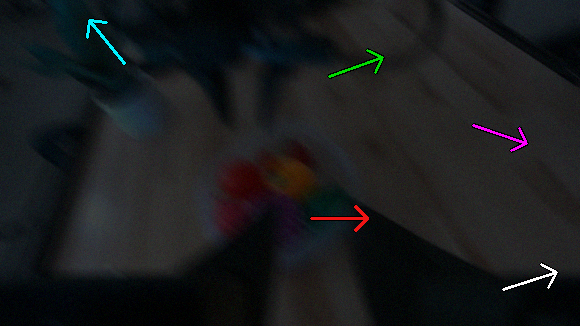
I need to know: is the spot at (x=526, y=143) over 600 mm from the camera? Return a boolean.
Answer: false
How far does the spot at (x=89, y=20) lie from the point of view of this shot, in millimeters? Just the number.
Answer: 374
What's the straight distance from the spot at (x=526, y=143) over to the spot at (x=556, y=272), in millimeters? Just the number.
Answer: 142
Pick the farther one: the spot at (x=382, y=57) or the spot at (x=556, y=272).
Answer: spot at (x=382, y=57)
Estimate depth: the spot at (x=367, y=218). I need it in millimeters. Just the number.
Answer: 90
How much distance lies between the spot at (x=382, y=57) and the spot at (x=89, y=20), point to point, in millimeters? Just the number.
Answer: 426
